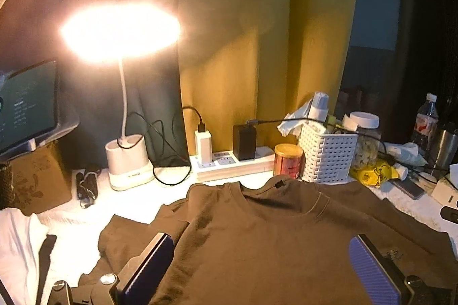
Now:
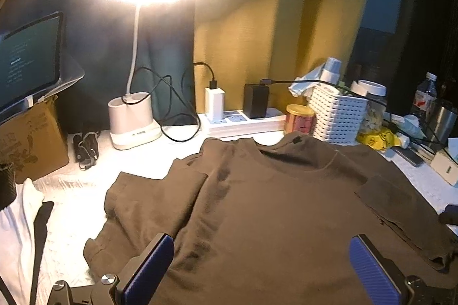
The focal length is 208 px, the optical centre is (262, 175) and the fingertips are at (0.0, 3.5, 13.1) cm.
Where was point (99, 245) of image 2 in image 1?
[92, 280]
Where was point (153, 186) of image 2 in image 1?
[141, 230]
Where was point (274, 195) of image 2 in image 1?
[251, 243]
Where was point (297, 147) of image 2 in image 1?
[280, 191]
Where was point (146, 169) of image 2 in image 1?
[137, 212]
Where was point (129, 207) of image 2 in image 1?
[117, 250]
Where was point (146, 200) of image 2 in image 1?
[133, 244]
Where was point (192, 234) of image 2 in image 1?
[167, 279]
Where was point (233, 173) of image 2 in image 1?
[215, 220]
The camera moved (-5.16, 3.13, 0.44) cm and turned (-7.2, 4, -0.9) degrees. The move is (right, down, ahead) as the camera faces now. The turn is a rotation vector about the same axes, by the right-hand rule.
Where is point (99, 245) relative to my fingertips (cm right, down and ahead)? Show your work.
Match in image 1: (92, 280)
Lens distortion: too large to triangulate
Estimated depth ≈ 16.2 cm
Right of the camera ≈ -17.5 cm
Down from the camera ≈ 7.5 cm
Offset = (right, down, depth) − fingertips = (-17.5, 7.5, 16.2) − (0.0, 3.5, 13.1) = (-17.5, 4.0, 3.1) cm
Between the fingers? no
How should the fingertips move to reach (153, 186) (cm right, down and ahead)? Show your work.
Match in image 1: (141, 230)
Lens distortion: too large to triangulate
Estimated depth ≈ 24.9 cm
Right of the camera ≈ -14.5 cm
Down from the camera ≈ 1.4 cm
Offset = (right, down, depth) − fingertips = (-14.5, 1.4, 24.9) − (0.0, 3.5, 13.1) = (-14.5, -2.1, 11.8) cm
Between the fingers? no
